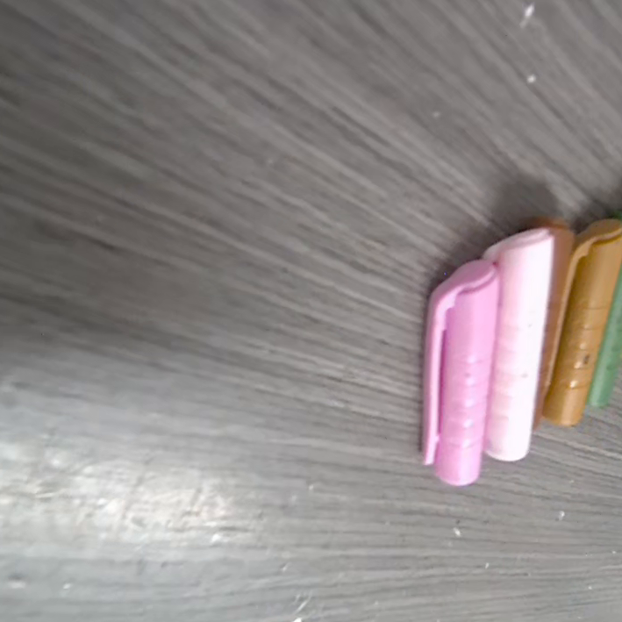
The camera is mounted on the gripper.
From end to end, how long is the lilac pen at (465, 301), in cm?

5.6 centimetres

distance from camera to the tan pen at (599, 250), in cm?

15.9 centimetres

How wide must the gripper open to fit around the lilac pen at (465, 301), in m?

0.017 metres

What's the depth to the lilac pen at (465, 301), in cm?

13.8 centimetres

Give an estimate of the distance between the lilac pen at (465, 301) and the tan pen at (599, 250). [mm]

48 millimetres

